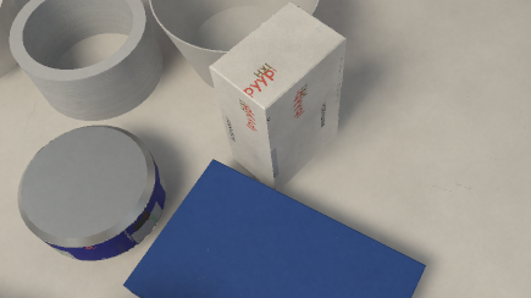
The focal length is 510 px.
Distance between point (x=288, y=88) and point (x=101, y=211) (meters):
0.14
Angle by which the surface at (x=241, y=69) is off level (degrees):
0
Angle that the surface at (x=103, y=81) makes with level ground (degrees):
90
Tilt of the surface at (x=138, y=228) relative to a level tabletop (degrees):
90
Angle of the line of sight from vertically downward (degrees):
31
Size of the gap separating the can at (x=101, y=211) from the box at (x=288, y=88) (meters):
0.05
